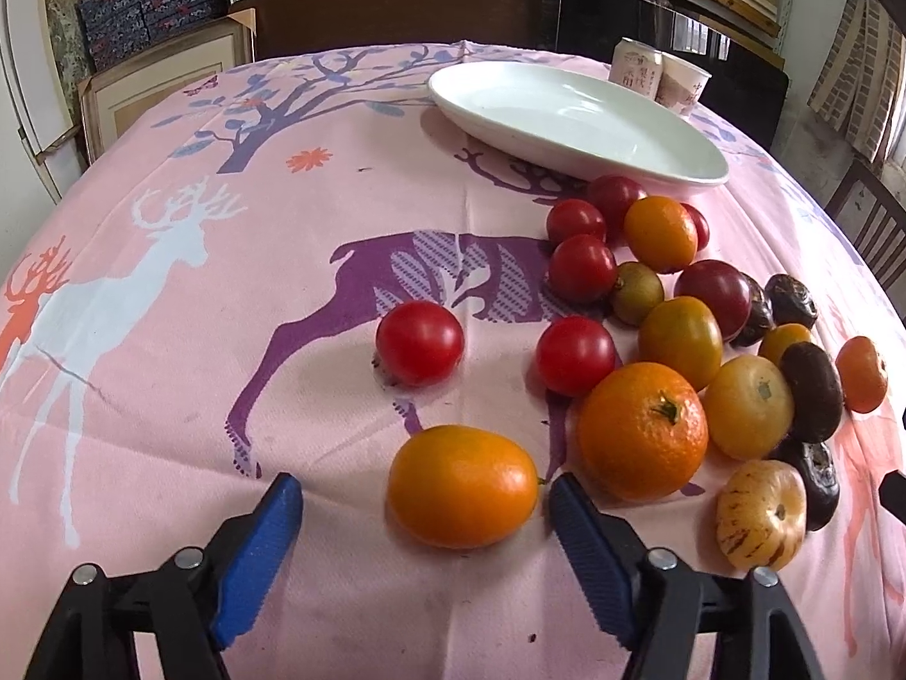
Q1. If the robot was trying to centre the pink cloth seen at (x=197, y=353), did its aim overshoot to the right?
A1. yes

Q2. Should a rope on the pink cloth seen at (x=197, y=353) be pulled leftwards to centre it in the frame?
A2. no

